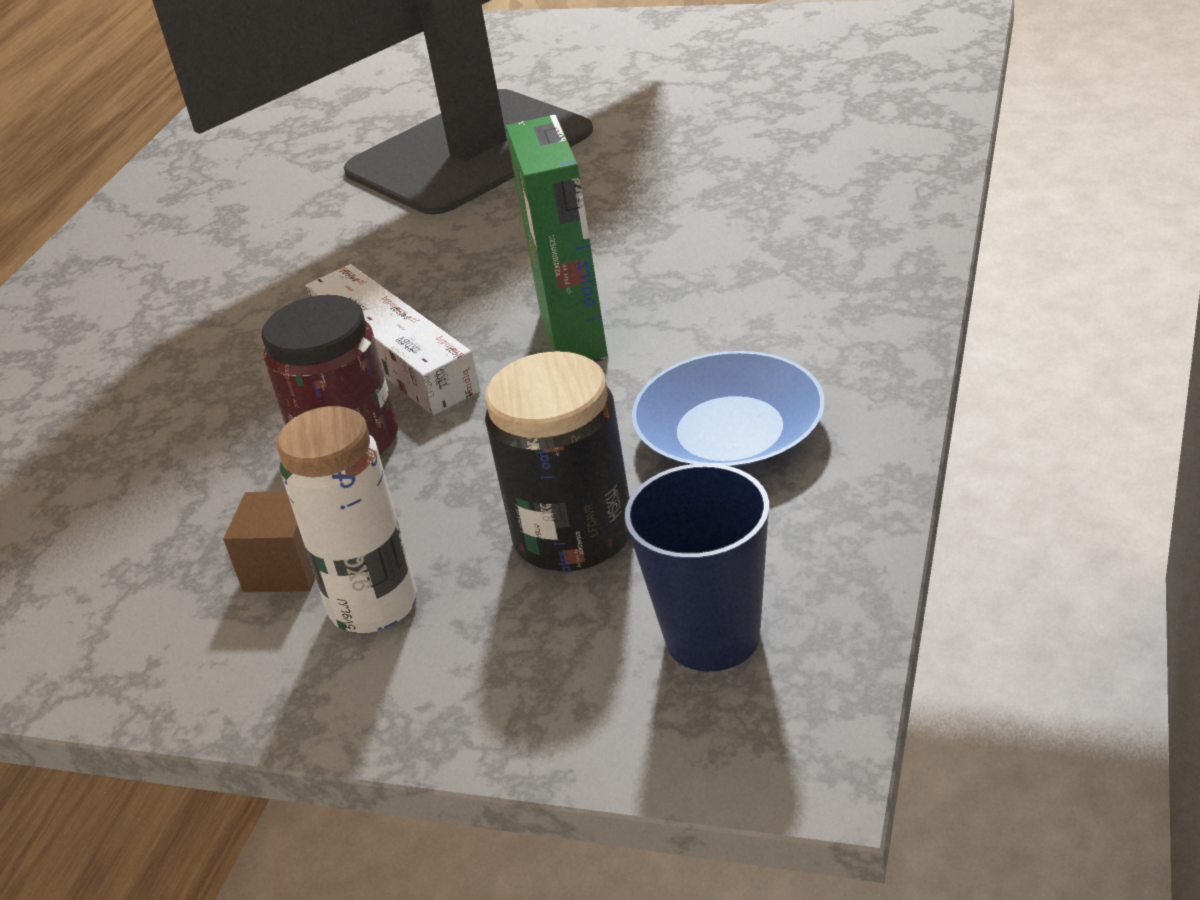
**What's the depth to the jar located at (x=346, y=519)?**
That's 38 inches.

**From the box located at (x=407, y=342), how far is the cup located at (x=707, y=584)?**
Around 17 inches.

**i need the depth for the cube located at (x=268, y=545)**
Roughly 41 inches.

